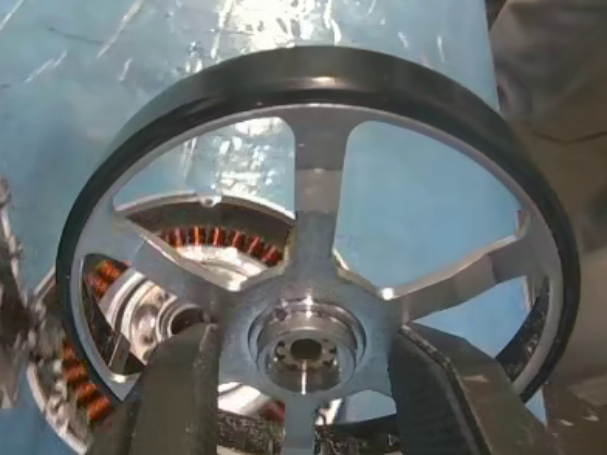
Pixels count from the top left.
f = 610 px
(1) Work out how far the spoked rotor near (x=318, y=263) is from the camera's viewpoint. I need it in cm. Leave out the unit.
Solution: 9.5
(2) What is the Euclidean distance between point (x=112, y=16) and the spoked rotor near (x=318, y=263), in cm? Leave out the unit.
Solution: 25.0
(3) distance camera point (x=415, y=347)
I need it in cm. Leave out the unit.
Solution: 8.8
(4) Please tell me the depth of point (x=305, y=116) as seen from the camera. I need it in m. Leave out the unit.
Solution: 0.084
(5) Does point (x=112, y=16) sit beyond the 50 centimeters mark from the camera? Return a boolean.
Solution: False
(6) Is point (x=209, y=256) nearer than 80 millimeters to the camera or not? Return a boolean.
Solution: False
